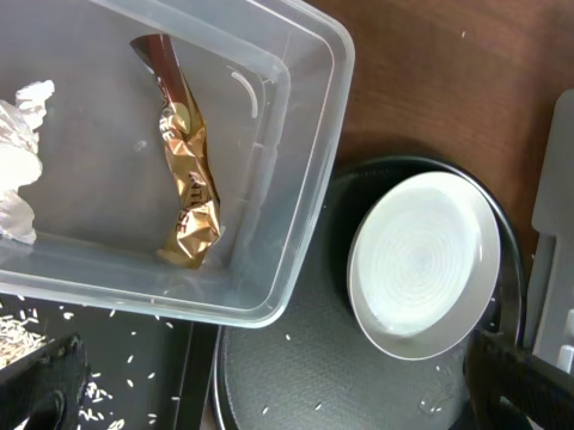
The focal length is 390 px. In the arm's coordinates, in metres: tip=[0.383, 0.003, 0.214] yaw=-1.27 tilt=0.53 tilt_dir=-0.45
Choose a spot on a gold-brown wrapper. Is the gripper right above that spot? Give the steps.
Gold-brown wrapper: at (195, 234)
Going straight down, the gripper lands at: (175, 242)
Error right in the image ≈ 0.013 m
Error up in the image ≈ 0.005 m
Image right, in the arm's axes = (cos(yaw), sin(yaw)) = (cos(-1.27), sin(-1.27)) = (0.296, -0.955)
Image up, in the arm's axes = (-sin(yaw), cos(yaw)) = (0.955, 0.296)
Move = error right × image right + error up × image up = 0.013 × (0.296, -0.955) + 0.005 × (0.955, 0.296) = (0.009, -0.011) m
Goal = tip + move = (0.383, 0.003) + (0.009, -0.011) = (0.392, -0.008) m
Distance to move = √(0.009² + (-0.011)²) = 0.014 m
Lined up (within 0.02 m)? 0.014 < 0.02, so yes
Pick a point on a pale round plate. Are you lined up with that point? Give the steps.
Pale round plate: at (423, 263)
Going straight down, the gripper lands at: (175, 242)
Error right in the image ≈ 0.251 m
Error up in the image ≈ -0.038 m
Image right, in the arm's axes = (cos(yaw), sin(yaw)) = (cos(-1.27), sin(-1.27)) = (0.296, -0.955)
Image up, in the arm's axes = (-sin(yaw), cos(yaw)) = (0.955, 0.296)
Move = error right × image right + error up × image up = 0.251 × (0.296, -0.955) + (-0.038) × (0.955, 0.296) = (0.038, -0.251) m
Goal = tip + move = (0.383, 0.003) + (0.038, -0.251) = (0.421, -0.248) m
Distance to move = √(0.038² + (-0.251)²) = 0.254 m
Lined up (within 0.02 m)? 0.254 ≥ 0.02, so no
